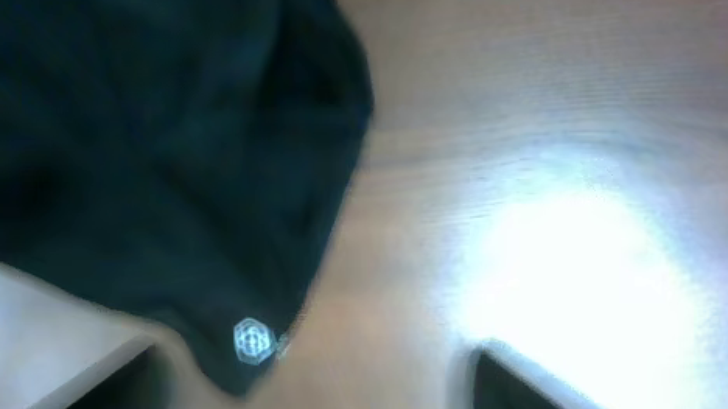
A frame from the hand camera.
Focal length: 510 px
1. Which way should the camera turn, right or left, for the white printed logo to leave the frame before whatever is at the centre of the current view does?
right
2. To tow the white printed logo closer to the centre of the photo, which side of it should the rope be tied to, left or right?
right
